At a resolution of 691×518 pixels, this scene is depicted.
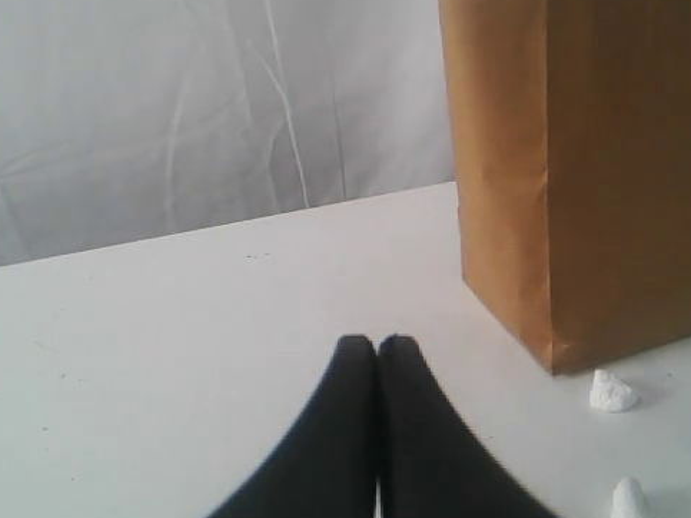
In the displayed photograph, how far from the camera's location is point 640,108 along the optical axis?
386mm

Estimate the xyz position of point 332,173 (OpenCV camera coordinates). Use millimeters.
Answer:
(-16, -102, 842)

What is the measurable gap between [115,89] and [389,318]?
400 millimetres

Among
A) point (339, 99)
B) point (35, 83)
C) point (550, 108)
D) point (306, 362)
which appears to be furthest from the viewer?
point (339, 99)

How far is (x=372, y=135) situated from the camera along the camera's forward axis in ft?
2.713

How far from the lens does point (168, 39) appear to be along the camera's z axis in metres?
0.722

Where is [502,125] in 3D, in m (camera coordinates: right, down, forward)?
(0.094, -0.079, 0.411)

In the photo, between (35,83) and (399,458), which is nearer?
(399,458)

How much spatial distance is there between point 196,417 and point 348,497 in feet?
1.393

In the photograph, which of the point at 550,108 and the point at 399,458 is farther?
the point at 550,108

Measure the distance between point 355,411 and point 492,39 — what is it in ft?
1.115

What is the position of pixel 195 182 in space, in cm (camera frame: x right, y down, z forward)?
(-17.1, -8.8, 80.6)

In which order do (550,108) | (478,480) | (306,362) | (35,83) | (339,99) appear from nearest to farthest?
(478,480) < (550,108) < (306,362) < (35,83) < (339,99)

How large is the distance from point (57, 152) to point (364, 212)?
33.2cm

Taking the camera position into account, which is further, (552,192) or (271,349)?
(271,349)

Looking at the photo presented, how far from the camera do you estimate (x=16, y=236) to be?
787 millimetres

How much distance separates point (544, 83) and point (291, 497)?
34.2 cm

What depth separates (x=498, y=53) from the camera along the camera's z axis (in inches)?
15.37

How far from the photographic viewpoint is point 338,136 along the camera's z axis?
819 millimetres

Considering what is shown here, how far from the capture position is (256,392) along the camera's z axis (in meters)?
0.493

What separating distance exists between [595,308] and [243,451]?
23.7 cm

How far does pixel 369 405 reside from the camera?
0.094 m

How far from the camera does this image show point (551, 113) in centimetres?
38.0
